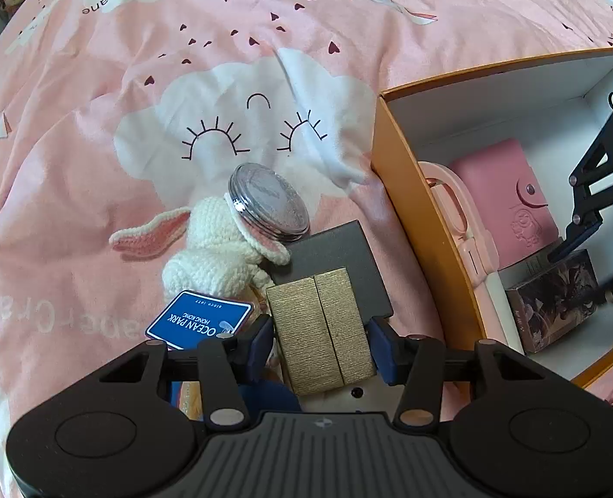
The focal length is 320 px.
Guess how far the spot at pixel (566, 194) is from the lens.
Somewhere near 24.1 cm.
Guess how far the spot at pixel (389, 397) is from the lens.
Somewhere near 17.5 cm.
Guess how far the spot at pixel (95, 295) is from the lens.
Somewhere near 20.5 cm.
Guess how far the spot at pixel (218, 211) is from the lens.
Somewhere near 22.1 cm.
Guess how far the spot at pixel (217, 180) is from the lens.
Somewhere near 25.7 cm.
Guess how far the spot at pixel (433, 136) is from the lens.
Somewhere near 25.0 cm.
